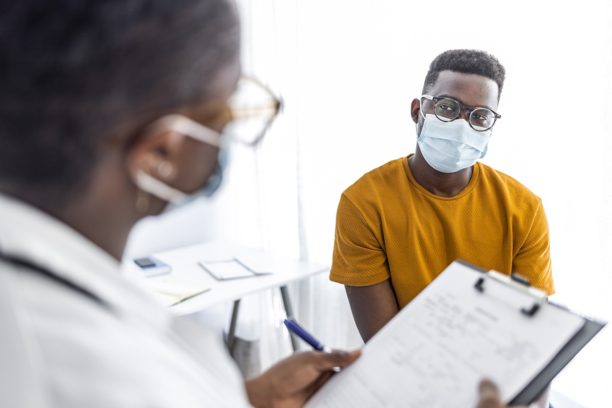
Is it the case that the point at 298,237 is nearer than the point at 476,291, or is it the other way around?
the point at 476,291

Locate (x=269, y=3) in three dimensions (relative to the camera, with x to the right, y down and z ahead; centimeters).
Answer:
(-17, -95, 196)

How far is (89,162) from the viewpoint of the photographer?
401 mm

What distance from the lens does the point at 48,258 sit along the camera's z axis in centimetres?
35

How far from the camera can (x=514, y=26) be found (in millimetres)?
1373

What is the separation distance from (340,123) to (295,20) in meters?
0.51

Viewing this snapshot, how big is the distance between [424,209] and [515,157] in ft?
1.64

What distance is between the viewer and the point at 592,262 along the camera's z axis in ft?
4.41

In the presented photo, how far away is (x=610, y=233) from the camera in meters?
1.27

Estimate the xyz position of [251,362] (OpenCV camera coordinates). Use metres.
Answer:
(-0.28, 0.80, 2.09)

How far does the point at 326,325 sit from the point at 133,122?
180 centimetres

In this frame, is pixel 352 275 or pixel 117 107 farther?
pixel 352 275

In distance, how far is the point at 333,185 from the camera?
187 cm

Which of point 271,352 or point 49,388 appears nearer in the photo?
point 49,388

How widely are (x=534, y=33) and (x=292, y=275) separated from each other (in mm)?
1216

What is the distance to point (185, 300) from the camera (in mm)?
1440

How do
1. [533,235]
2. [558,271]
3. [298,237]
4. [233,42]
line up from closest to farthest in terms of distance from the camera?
[233,42], [533,235], [558,271], [298,237]

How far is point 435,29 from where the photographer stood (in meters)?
1.53

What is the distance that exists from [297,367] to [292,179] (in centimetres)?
137

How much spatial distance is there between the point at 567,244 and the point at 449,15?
2.93ft

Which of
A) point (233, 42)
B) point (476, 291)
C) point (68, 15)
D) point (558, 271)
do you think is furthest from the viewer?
point (558, 271)

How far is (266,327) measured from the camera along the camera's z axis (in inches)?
87.4

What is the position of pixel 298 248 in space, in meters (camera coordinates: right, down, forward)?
(-0.04, 0.23, 2.10)
